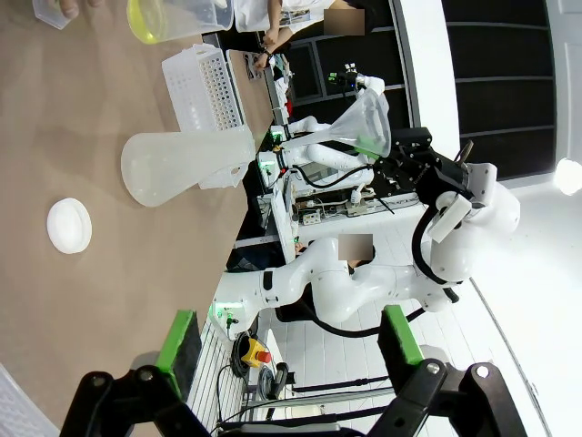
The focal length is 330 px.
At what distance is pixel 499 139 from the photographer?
4.370 m

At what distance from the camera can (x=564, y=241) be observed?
331.2 cm

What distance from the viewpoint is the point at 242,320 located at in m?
0.926

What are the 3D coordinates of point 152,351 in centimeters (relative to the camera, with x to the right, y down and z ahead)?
(-17.2, 15.9, 36.7)

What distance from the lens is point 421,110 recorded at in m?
4.115

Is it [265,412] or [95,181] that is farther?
[265,412]

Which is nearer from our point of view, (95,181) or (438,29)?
(95,181)

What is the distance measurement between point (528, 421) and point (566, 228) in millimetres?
3080

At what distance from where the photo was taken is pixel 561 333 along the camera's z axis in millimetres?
2307

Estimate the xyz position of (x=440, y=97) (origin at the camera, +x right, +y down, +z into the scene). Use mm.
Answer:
(2092, -1750, 4001)

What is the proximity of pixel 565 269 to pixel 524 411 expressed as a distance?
2.048 metres

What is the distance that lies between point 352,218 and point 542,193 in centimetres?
338.0

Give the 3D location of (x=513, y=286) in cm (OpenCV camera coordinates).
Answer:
(251.7, 69.5, 306.1)

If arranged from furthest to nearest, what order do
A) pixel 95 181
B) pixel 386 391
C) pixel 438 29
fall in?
1. pixel 438 29
2. pixel 386 391
3. pixel 95 181

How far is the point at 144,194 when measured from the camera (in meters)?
0.413

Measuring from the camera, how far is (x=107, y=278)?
322 millimetres

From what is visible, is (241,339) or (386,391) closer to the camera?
(386,391)

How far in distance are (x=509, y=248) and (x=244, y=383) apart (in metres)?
3.951

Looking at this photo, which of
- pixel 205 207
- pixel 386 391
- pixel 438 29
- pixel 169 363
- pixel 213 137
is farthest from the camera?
pixel 438 29

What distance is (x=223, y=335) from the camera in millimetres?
913

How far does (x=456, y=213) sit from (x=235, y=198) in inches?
23.44

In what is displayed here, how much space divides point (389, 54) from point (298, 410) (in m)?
4.380

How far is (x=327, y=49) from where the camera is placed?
401.5 cm
